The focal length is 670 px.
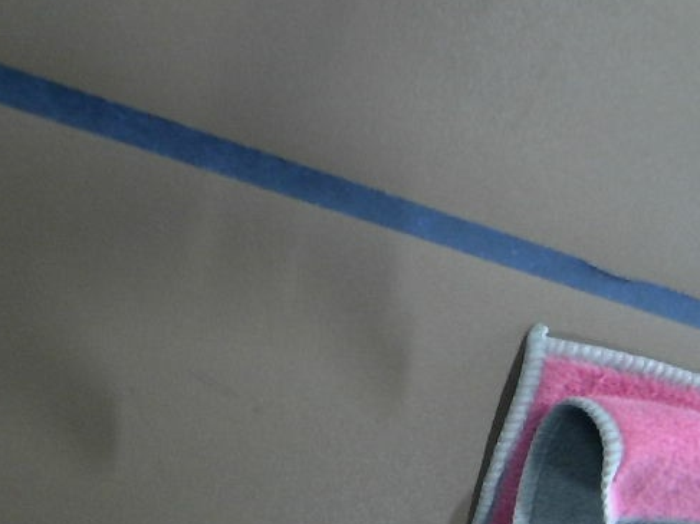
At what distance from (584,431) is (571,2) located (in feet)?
0.452

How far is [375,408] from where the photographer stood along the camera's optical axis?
206 millimetres

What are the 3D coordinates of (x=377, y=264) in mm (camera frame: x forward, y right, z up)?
(204, 8, -1)

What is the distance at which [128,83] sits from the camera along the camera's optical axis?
185 mm

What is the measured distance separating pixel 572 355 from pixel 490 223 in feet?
0.169

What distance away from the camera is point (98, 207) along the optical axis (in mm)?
185

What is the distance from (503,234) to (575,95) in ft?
0.168

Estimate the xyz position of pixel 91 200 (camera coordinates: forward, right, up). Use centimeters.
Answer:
(18.4, -7.1, 1.7)

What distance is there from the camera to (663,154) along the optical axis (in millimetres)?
225

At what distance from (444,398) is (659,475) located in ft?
0.237

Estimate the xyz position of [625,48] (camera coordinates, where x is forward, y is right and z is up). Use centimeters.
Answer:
(22.0, 9.0, 7.0)

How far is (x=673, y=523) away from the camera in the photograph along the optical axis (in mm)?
221

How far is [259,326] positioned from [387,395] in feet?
0.149

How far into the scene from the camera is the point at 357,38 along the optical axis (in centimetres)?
19.9

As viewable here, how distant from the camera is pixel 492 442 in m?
0.215

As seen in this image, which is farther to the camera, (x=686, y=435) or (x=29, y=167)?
(x=686, y=435)

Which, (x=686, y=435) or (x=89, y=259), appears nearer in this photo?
(x=89, y=259)

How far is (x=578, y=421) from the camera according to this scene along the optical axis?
212 mm

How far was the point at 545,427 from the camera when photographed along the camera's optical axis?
21.1 centimetres

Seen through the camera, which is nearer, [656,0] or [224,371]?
[224,371]

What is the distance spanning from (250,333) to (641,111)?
0.482 ft
